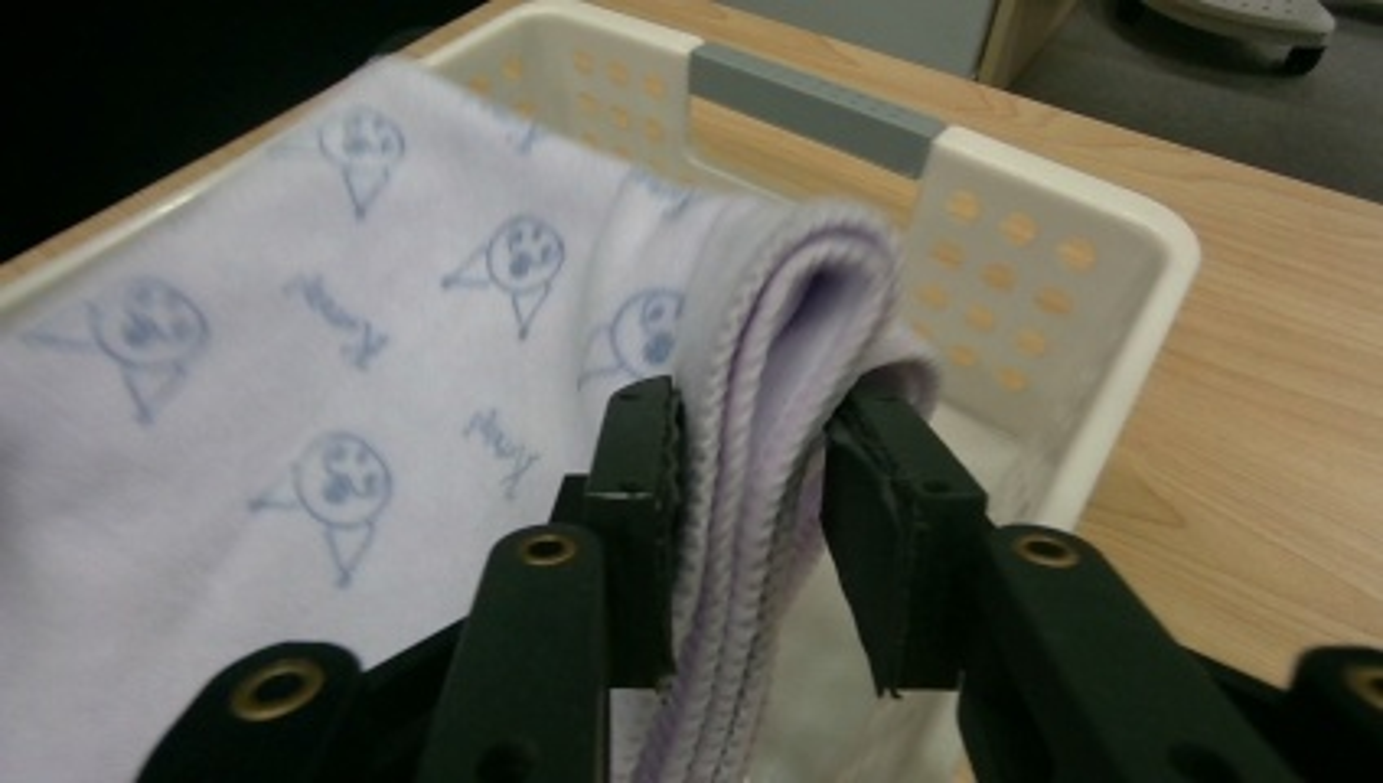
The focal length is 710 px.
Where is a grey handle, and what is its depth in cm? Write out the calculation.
Position in the image: (817, 99)
Edges: (802, 134), (822, 79)
Span in pixels = √((822 − 802)² + (134 − 79)²) = 59 px
Actual span ≈ 1.5 cm
Distance = focal length × actual span / span in pixels = 710 × 1.5 / 59 = 18.1 cm
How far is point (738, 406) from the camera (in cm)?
9.2
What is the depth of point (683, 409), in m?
0.097
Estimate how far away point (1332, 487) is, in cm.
20.6
